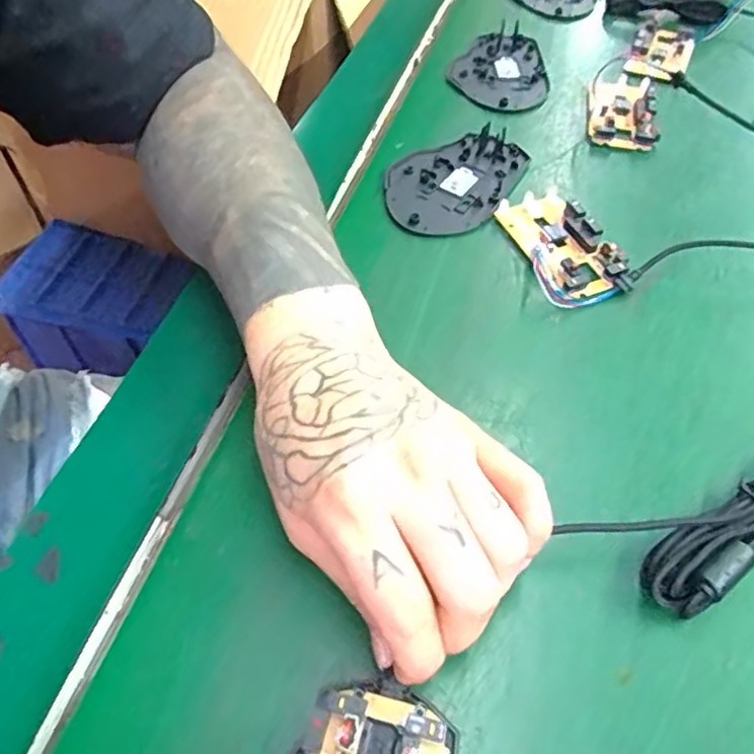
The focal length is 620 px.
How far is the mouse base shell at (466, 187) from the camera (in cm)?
39.5
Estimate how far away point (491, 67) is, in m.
0.478
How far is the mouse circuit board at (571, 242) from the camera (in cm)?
35.8
